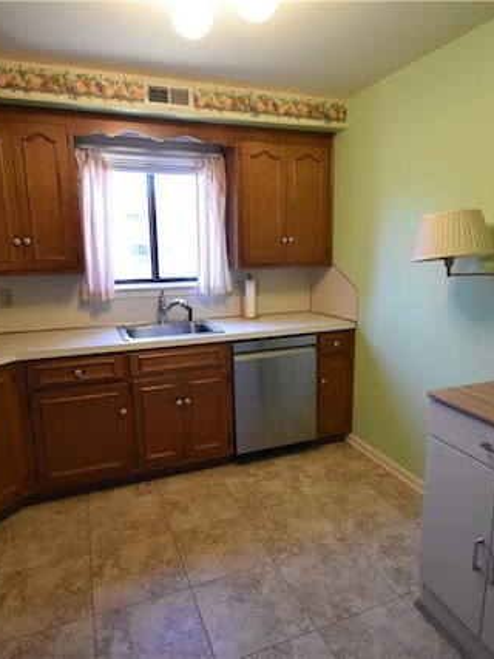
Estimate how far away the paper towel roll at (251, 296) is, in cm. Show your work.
Endpoints: (250, 275), (250, 319)
Real size ~ 32.7 cm
Size in the image = 319 - 275 = 44 px
Focal length ~ 430 px
Depth = focal length * real size / size in the image = 430 * 32.7 / 44 = 319.6 cm
